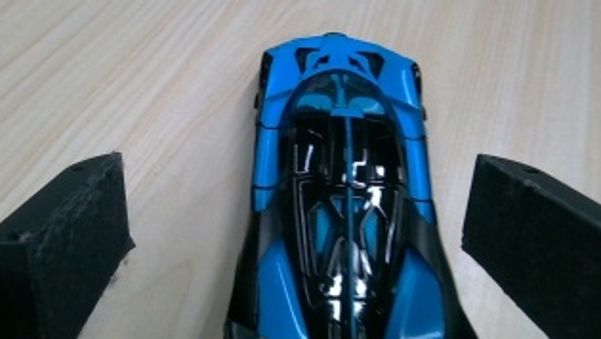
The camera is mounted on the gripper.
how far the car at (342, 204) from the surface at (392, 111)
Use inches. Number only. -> 1.8
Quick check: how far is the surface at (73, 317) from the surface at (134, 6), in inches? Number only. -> 7.8
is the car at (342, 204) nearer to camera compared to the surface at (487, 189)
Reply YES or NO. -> NO.
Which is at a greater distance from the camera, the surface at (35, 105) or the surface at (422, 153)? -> surface at (35, 105)
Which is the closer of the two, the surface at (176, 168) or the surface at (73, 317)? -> surface at (73, 317)
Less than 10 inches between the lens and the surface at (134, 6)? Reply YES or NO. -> YES.
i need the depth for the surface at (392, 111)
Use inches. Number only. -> 6.1
